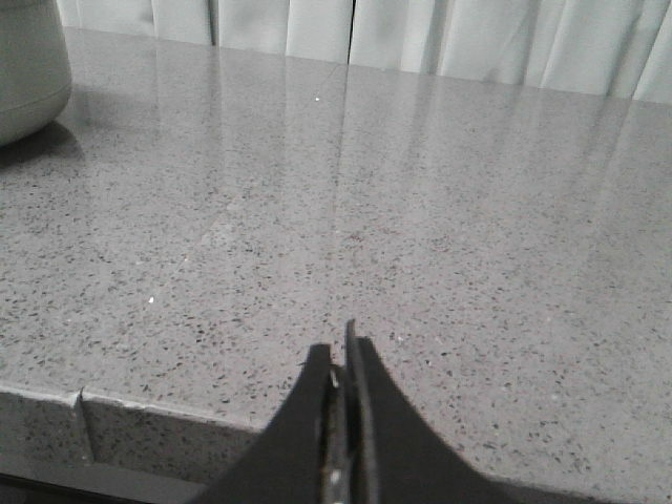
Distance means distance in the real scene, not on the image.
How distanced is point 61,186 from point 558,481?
317mm

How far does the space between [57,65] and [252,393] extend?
0.986 feet

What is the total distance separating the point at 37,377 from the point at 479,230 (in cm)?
25.4

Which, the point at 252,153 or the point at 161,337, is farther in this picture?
the point at 252,153

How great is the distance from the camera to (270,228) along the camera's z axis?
31.1cm

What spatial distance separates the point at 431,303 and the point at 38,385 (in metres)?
0.174

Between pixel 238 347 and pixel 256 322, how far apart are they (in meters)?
0.017

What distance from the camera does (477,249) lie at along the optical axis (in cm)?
31.3

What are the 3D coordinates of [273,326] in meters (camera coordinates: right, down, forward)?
(-0.027, 0.039, 0.235)

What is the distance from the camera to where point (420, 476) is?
0.066 meters

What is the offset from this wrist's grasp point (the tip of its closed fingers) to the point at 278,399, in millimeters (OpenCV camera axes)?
(-24, 29, 82)

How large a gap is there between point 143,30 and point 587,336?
0.744m

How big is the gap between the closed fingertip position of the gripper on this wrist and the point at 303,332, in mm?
118

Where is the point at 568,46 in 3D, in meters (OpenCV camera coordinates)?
(0.311, -0.255, 0.687)

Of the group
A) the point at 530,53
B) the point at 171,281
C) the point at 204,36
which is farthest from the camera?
the point at 204,36

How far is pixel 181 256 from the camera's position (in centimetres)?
27.7

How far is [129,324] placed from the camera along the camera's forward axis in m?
0.227

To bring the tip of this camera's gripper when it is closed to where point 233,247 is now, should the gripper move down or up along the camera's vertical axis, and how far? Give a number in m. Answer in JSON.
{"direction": "up", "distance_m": 0.028}

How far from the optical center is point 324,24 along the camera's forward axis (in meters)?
0.724

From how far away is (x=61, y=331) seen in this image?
0.220 m

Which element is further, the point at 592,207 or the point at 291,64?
the point at 291,64

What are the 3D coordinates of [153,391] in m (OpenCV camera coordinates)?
(-0.068, 0.057, 0.197)

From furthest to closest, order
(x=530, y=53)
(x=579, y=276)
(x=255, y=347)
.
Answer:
(x=530, y=53) > (x=579, y=276) > (x=255, y=347)

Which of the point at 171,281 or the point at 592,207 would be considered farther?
the point at 592,207

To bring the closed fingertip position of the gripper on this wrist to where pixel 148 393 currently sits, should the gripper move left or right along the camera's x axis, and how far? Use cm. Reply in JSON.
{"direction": "left", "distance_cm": 7.2}

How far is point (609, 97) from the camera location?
27.72 inches

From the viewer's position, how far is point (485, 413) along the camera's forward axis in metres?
0.202
